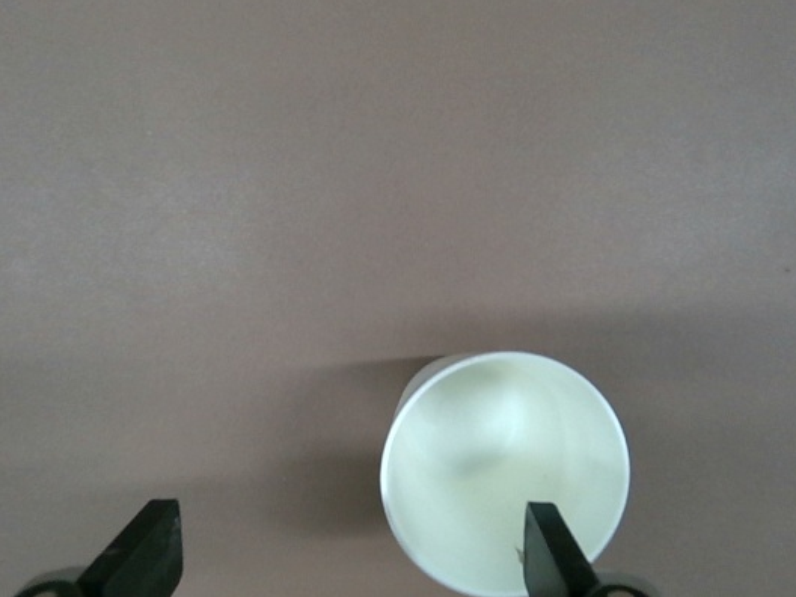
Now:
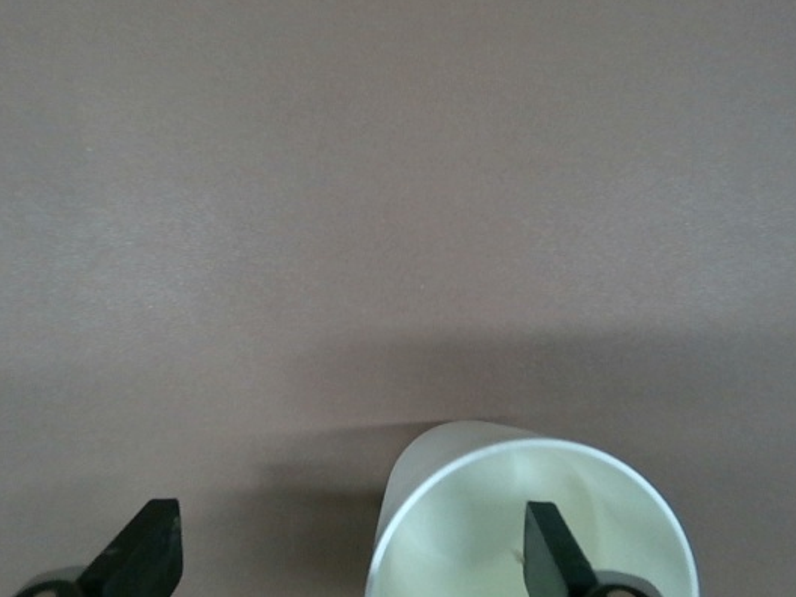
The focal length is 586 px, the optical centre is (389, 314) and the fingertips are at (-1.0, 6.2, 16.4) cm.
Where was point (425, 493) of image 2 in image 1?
[425, 409]
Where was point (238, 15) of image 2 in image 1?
[270, 16]
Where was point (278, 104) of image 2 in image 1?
[304, 92]
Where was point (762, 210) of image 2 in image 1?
[715, 177]
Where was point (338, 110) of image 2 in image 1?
[355, 97]
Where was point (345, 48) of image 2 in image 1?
[361, 43]
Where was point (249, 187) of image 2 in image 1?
[282, 163]
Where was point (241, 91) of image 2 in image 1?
[274, 81]
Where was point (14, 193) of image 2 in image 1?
[89, 169]
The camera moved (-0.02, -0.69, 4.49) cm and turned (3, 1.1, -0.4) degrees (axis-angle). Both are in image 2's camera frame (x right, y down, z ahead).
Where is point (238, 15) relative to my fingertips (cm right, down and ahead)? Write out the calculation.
Same point in image 1: (270, 16)
Lens distortion: small
Corrected for the turn = (270, 16) rotated by (-3, -1.1, 0.4) degrees = (263, 52)
Parallax in y = 52 - 15 = 37 px
Pixels from centre = 52 - 314 = -262 px
Depth = (focal length * move down - pixels from centre * move ahead) / parallax = (586 * (-0.69) - (-262) * 4.49) / 37 = (-404.34 - (-1176.38)) / 37 = 772.04 / 37 = 20.9 cm
Right of the camera = (x - centre x) * depth / focal length = (238 - 389) * 20.9 / 586 = -5.4 cm
Down from the camera = (y - centre y) * depth / focal length = (15 - 314) * 20.9 / 586 = -10.7 cm
Offset = (right, down, depth) - fingertips = (-5.4, -10.7, 20.9) - (-1.0, 6.2, 16.4) = (-4.4, -16.9, 4.5) cm
Between the fingers? no
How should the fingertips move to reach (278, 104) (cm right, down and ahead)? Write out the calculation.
Same point in image 1: (304, 92)
Lens distortion: small
Corrected for the turn = (304, 92) rotated by (-3, -1.1, 0.4) degrees = (296, 125)
Parallax in y = 125 - 104 = 21 px
Pixels from centre = 125 - 314 = -189 px
Depth = (focal length * move down - pixels from centre * move ahead) / parallax = (586 * (-0.69) - (-189) * 4.49) / 21 = (-404.34 - (-848.61)) / 21 = 444.27 / 21 = 21.2 cm
Right of the camera = (x - centre x) * depth / focal length = (278 - 389) * 21.2 / 586 = -4.0 cm
Down from the camera = (y - centre y) * depth / focal length = (104 - 314) * 21.2 / 586 = -7.6 cm
Offset = (right, down, depth) - fingertips = (-4.0, -7.6, 21.2) - (-1.0, 6.2, 16.4) = (-3.0, -13.8, 4.8) cm
Between the fingers? no
